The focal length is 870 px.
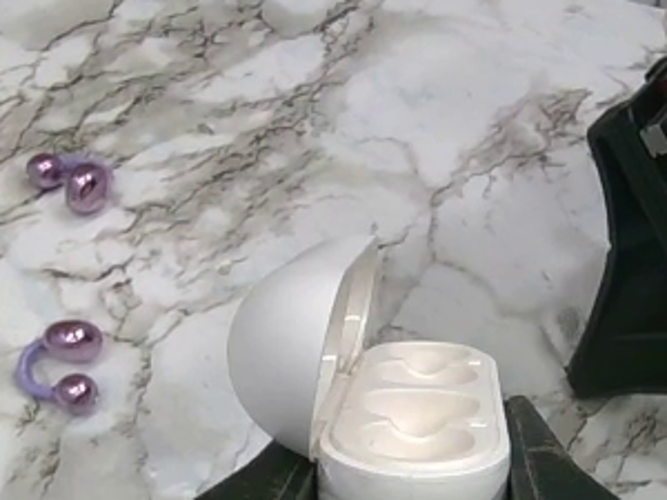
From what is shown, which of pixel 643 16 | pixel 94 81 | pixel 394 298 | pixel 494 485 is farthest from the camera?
pixel 643 16

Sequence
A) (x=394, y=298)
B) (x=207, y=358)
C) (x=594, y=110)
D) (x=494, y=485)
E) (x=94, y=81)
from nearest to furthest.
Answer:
(x=494, y=485) → (x=207, y=358) → (x=394, y=298) → (x=94, y=81) → (x=594, y=110)

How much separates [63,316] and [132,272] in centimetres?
2.9

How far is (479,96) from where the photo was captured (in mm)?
432

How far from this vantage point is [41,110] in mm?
362

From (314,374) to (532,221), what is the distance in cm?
30.1

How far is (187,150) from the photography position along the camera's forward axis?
14.46 inches

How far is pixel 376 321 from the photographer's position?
0.339 metres

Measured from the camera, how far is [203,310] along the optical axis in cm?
32.5

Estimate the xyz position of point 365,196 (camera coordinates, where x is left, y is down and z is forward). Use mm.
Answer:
(-15, -22, 376)

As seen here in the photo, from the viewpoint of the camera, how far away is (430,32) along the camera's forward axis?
45.1 cm

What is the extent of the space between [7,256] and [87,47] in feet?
0.360

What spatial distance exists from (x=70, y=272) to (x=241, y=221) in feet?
0.219

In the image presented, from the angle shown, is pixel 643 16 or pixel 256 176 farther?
pixel 643 16

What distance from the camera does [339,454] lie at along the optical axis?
103mm

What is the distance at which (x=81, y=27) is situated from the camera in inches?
15.45

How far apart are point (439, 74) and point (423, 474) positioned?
0.359m

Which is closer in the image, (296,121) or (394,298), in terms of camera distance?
(394,298)

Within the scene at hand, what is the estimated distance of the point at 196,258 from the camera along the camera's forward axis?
1.108 ft

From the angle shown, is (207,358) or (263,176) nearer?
(207,358)

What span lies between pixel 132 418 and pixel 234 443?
0.034 m

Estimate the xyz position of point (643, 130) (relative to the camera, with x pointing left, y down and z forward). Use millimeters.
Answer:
(-89, -35, 244)

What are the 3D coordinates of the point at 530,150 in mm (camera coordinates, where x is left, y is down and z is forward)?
(-96, -49, 420)
